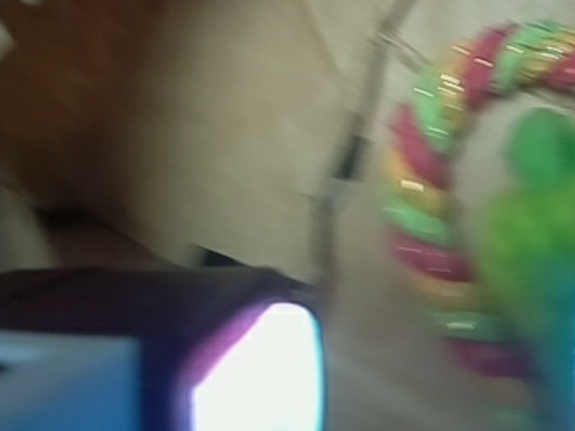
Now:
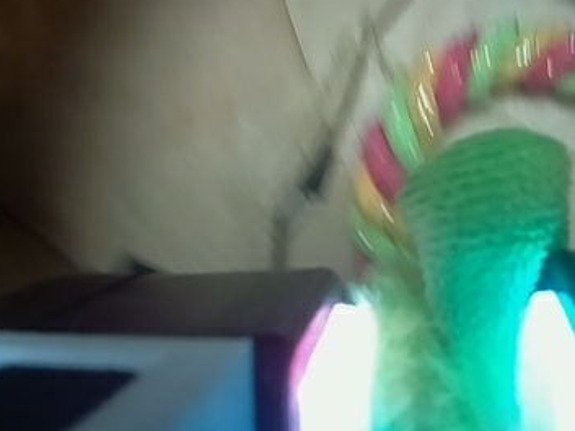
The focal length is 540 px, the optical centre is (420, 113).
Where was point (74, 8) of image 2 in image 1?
[137, 45]
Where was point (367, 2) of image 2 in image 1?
[381, 0]
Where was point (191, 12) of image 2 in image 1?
[232, 33]
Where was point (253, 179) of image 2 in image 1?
[301, 173]
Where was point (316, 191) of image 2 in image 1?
[357, 177]
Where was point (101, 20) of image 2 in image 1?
[161, 52]
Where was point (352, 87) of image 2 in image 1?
[377, 79]
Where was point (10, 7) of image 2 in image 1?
[86, 52]
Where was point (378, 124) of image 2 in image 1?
[403, 110]
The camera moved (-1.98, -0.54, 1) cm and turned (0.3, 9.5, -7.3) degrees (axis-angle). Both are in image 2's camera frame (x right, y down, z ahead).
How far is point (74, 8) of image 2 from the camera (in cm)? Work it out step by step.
Match in image 1: (137, 45)
Lens distortion: too large to triangulate
Depth: about 15.4 cm
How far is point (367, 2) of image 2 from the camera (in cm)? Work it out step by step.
Match in image 1: (381, 0)
Lens distortion: small
Corrected for the turn = (381, 0) rotated by (-0.3, -9.5, 7.3) degrees = (304, -10)
Disparity in x = 304 - 367 = -63 px
Pixels from centre = 304 - 420 = -116 px
Depth = (focal length * move right - pixels from centre * move ahead) / disparity = (540 * (-1.98) - (-116) * 1) / (-63) = (-1069.2 - (-116)) / (-63) = -953.2 / (-63) = 15.1 cm
